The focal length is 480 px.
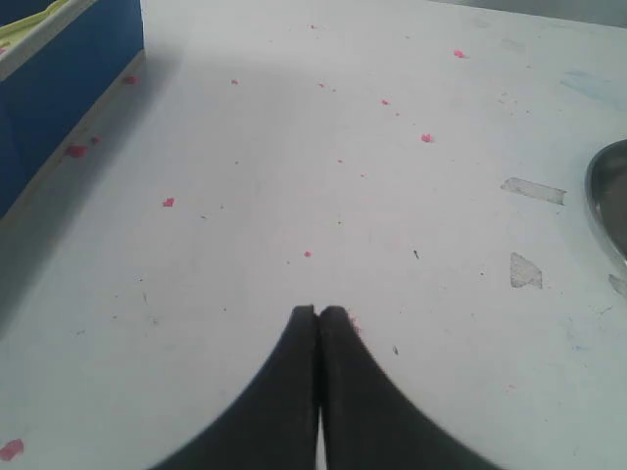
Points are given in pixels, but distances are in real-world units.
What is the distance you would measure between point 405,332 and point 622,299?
0.154 metres

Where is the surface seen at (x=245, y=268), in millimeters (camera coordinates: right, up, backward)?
(-39, -33, -287)

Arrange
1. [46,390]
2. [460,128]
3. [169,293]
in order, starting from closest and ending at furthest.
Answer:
[46,390], [169,293], [460,128]

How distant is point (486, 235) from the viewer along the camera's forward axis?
1.107 feet

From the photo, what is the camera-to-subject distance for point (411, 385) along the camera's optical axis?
249 millimetres

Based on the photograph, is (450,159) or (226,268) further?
(450,159)

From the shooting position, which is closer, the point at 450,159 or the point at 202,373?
the point at 202,373

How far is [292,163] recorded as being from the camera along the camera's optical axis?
0.363 metres

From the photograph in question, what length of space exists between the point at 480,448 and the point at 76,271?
0.228 metres

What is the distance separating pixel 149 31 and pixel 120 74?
9.8 centimetres

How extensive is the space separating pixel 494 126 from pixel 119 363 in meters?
0.366

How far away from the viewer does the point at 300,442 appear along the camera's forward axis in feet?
0.211

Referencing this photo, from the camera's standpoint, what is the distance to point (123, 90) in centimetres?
39.9

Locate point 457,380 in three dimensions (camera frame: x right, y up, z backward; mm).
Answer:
(76, -88, -255)

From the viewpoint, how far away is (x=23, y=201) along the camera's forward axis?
297 millimetres

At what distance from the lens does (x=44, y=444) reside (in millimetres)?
208

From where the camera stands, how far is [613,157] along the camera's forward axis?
40.4 centimetres
